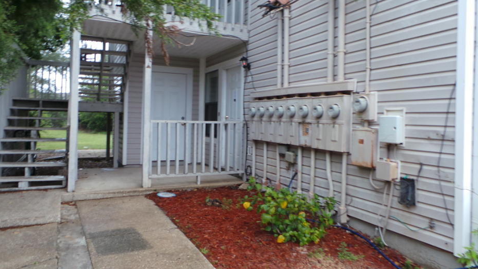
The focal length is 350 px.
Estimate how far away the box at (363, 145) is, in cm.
369.1
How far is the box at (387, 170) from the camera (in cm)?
340.3
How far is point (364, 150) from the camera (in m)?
3.646
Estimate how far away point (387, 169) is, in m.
3.350
